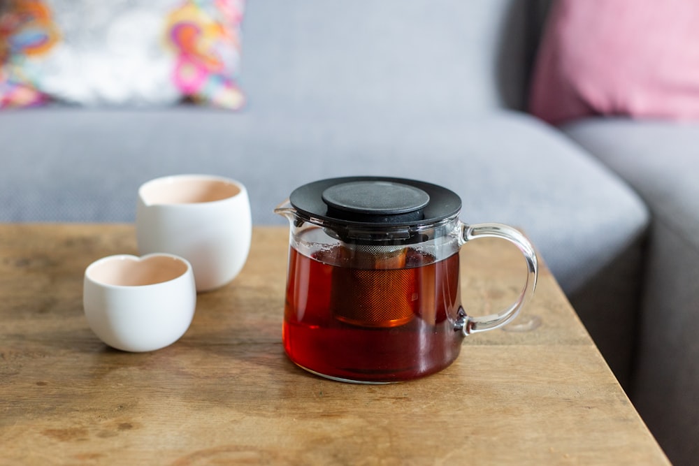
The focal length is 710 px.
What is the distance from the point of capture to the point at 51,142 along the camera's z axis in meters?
1.24

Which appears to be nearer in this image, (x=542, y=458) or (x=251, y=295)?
(x=542, y=458)

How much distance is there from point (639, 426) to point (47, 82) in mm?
1346

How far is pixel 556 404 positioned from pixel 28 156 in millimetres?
982

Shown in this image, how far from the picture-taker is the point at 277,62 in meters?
1.62

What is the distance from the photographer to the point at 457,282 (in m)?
0.58

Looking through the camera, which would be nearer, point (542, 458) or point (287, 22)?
point (542, 458)

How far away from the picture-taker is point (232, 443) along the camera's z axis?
0.47 m

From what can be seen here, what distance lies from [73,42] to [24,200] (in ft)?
1.64

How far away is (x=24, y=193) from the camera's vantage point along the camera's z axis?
111 cm

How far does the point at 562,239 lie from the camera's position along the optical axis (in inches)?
42.6

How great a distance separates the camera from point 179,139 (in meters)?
1.27

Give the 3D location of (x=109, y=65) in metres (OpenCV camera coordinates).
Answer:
(-0.50, -0.35, 1.47)

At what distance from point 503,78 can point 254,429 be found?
4.49 ft

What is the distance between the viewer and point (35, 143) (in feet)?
4.04

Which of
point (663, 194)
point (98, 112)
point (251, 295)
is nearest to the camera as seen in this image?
point (251, 295)

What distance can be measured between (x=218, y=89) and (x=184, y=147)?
0.32 m

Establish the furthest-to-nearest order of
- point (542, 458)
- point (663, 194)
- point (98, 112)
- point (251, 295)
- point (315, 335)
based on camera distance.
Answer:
point (98, 112)
point (663, 194)
point (251, 295)
point (315, 335)
point (542, 458)

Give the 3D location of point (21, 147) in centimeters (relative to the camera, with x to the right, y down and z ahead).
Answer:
(-56, -15, 121)

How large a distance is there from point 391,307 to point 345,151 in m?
0.74

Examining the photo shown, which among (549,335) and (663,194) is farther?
(663,194)

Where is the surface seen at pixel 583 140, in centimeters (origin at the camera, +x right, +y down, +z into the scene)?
(50, -20, 151)

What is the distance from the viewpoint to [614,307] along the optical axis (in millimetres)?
1107
